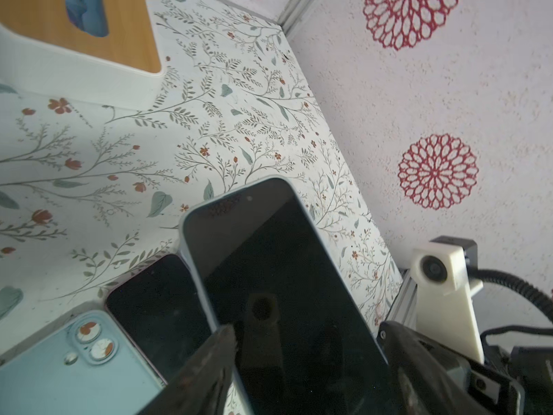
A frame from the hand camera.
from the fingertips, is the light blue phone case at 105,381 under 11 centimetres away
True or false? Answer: false
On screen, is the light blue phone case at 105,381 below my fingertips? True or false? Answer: true
